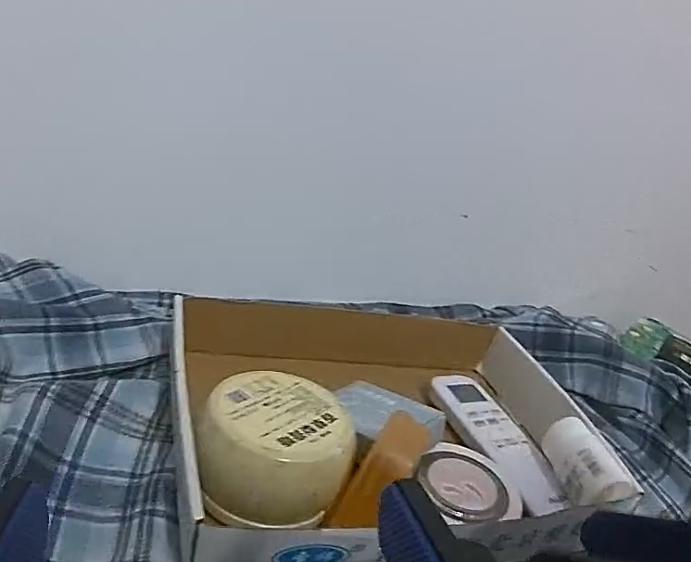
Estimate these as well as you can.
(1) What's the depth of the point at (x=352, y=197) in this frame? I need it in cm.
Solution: 45.5 cm
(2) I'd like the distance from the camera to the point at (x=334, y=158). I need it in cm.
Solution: 43.7 cm
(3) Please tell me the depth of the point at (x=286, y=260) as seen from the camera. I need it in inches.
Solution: 18.0 in
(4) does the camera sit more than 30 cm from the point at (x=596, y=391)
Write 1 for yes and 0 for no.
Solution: 1
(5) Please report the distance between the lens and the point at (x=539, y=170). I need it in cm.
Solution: 51.5 cm
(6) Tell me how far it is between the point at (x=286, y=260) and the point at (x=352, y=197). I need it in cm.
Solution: 7.3 cm
